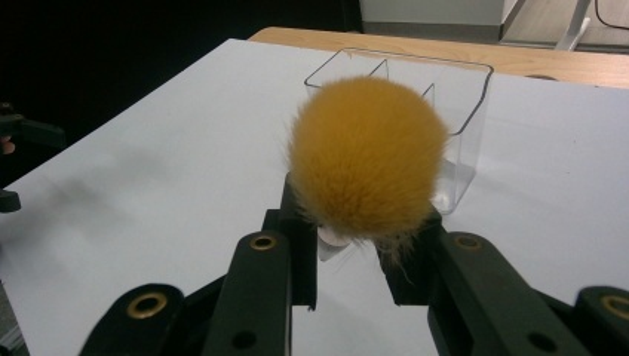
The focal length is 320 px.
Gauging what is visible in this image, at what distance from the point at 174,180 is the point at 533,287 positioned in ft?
1.194

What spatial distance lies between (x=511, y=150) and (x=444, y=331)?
27.5cm

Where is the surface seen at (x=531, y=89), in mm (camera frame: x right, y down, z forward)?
(231, -93, 340)

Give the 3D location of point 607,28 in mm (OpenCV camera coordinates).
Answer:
(1377, -698, 1508)

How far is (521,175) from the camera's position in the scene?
0.271 metres

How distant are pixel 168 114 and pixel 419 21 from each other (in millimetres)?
1731

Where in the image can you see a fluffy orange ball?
(367, 168)

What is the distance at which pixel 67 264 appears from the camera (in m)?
0.336

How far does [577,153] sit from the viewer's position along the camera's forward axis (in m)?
0.272

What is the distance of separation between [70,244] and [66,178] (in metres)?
0.141

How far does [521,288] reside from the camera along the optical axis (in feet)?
0.190

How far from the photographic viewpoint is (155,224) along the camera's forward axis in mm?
343

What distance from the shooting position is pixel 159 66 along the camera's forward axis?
994 millimetres

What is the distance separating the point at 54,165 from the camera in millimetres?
481

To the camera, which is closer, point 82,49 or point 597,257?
point 597,257

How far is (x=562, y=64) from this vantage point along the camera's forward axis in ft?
1.274

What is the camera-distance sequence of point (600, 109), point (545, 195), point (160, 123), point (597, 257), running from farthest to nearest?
1. point (160, 123)
2. point (600, 109)
3. point (545, 195)
4. point (597, 257)

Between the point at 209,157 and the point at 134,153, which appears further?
the point at 134,153
